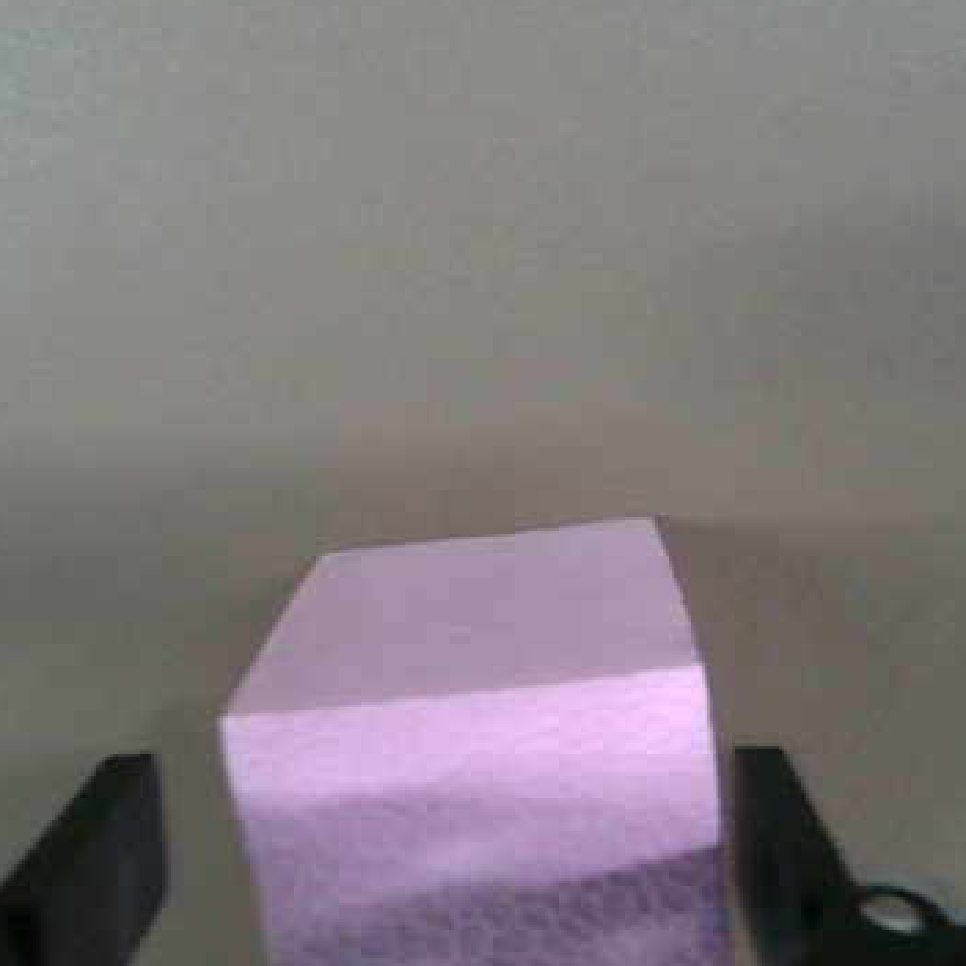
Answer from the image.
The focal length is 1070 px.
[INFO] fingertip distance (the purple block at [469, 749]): 45 millimetres
